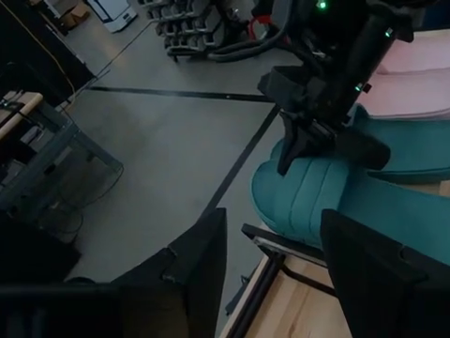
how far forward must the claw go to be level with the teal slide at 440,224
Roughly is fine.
6 inches
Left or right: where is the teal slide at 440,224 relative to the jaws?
Right
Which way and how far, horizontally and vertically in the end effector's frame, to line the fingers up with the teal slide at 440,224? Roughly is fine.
Right 7 inches, down 3 inches
